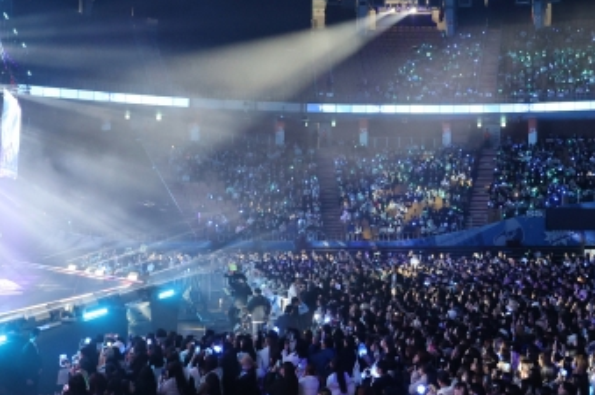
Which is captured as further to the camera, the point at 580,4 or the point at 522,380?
the point at 580,4

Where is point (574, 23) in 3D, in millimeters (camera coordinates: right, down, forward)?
(14694, -9198, 42381)

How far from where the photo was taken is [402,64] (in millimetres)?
45035

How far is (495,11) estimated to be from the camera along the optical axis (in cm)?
4405

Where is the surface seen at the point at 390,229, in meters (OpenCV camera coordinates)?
(4.08, 1.38, 36.41)

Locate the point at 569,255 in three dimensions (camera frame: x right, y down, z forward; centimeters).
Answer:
(1013, 220, 3039)

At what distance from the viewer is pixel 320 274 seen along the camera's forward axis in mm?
24312

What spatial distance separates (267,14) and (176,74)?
5.32 m

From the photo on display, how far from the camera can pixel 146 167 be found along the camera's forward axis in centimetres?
4063

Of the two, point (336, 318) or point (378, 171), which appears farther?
point (378, 171)

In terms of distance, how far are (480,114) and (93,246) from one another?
21.0m

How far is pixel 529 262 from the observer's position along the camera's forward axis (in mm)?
27200

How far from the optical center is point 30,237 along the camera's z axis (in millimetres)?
31377

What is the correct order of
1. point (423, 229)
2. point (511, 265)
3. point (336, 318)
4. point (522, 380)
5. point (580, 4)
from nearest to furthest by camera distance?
point (522, 380) < point (336, 318) < point (511, 265) < point (423, 229) < point (580, 4)

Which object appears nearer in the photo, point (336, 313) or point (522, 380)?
point (522, 380)

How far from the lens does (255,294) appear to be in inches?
880

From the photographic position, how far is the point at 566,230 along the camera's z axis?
105 feet

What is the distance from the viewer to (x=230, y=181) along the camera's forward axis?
40.0 metres

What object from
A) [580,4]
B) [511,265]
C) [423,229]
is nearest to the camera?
[511,265]

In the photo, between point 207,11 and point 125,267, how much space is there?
17.0 metres

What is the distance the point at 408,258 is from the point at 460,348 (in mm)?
18452

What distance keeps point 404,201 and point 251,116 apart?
1083cm

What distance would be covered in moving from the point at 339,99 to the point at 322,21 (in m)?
4.97
